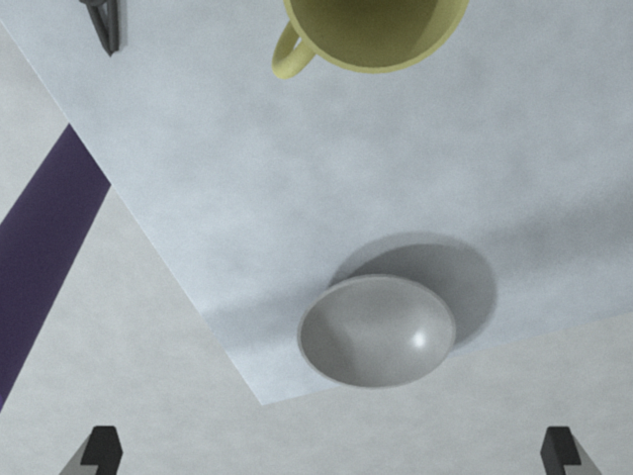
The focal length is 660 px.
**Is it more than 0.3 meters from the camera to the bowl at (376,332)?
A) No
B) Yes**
B

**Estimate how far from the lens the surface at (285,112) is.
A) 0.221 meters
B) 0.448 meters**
B

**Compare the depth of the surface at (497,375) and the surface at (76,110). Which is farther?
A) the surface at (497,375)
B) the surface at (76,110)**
A

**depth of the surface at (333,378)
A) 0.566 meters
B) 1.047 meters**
A

